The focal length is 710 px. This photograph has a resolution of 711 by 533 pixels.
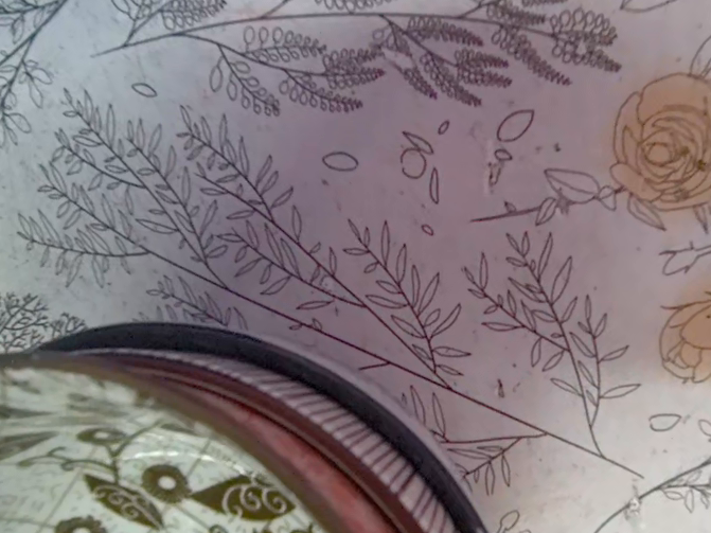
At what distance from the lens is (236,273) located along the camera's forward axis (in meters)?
0.176

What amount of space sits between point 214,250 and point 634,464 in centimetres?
11.0

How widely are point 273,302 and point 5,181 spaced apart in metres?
0.070

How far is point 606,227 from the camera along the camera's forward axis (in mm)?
152

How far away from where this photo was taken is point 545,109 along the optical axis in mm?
153

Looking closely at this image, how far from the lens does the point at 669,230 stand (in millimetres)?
149

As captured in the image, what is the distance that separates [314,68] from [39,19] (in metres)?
0.065

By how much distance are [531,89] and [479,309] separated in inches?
1.82

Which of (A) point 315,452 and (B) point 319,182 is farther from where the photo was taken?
(B) point 319,182

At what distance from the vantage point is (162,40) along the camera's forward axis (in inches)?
6.81

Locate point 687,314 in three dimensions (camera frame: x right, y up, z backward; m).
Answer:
(0.074, -0.010, -0.150)

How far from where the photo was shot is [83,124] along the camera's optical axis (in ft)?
0.593

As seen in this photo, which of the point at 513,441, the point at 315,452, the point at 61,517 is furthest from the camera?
the point at 513,441

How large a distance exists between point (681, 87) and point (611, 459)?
7.9 centimetres

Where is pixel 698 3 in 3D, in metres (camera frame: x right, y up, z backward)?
(0.070, 0.050, -0.142)

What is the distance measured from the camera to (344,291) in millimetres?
170

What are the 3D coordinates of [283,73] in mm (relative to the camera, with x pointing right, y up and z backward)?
(-14, 39, -167)

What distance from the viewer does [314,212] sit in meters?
0.169

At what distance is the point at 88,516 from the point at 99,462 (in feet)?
0.042

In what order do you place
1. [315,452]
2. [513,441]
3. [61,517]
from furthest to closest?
[513,441], [61,517], [315,452]

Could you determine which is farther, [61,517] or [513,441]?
[513,441]

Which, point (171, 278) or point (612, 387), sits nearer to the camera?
point (612, 387)

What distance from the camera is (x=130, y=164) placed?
0.588ft
